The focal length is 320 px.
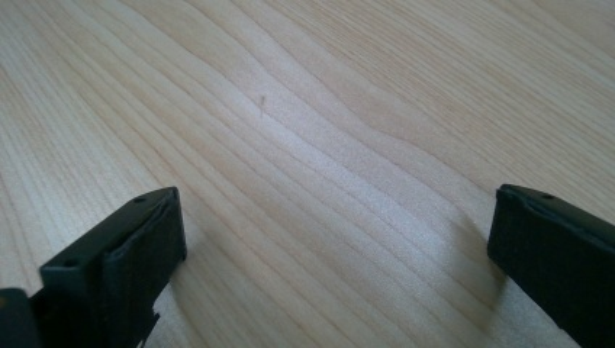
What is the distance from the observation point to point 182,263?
3.78 inches

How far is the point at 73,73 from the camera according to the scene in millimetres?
127

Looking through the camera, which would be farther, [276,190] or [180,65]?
[180,65]

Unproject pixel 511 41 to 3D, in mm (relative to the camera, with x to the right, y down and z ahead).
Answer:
(88, -57, 135)

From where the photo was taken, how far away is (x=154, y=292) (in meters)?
0.07

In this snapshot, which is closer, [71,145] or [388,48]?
[71,145]

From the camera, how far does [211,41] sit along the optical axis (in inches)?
5.31

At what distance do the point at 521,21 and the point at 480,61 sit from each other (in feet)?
0.11

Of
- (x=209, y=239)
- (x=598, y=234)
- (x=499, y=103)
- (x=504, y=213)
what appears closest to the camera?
(x=598, y=234)

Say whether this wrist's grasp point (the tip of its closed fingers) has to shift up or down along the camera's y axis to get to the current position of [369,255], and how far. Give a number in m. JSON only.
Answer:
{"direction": "down", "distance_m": 0.019}

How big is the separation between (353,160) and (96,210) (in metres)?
0.09

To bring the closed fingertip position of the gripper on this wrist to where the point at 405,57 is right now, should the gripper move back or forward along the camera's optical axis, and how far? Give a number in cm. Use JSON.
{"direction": "forward", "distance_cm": 1.9}

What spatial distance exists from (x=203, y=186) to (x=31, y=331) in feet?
0.21

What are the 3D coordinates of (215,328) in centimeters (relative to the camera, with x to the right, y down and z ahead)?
(-2.6, 4.4, 8.9)

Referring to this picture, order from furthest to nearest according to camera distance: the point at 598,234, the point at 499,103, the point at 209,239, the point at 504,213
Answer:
the point at 499,103, the point at 209,239, the point at 504,213, the point at 598,234

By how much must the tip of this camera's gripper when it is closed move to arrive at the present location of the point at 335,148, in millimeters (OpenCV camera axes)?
(2, -16, 1)

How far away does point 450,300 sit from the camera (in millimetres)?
93

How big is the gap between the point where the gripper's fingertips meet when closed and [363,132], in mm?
25

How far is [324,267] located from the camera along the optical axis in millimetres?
96

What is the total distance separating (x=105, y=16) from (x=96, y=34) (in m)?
0.01

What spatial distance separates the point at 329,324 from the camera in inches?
3.55

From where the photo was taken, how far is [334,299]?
93 mm

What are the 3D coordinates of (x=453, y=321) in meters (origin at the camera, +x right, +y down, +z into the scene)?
(0.042, 0.043, 0.090)

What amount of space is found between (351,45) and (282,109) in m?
0.04

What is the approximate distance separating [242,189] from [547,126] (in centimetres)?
11.5

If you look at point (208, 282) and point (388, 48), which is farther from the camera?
point (388, 48)

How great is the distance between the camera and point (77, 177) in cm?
10.8
